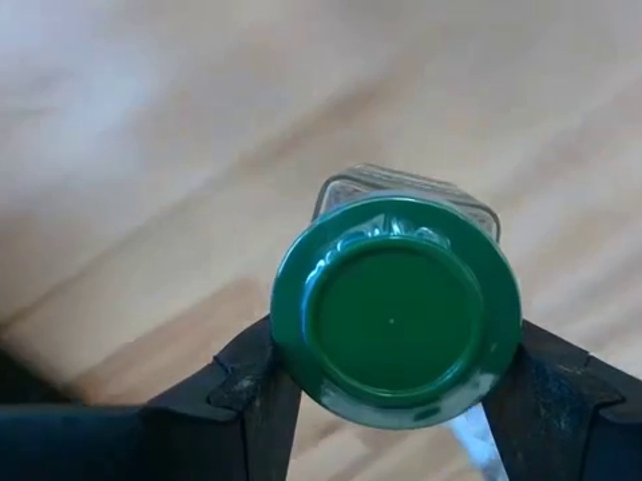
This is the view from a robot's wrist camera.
| point (528, 246) or the green lid at (393, 310) in front | green lid at (393, 310) |
| camera depth of point (2, 112) (cm) | 18.1 |
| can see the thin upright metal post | No. |
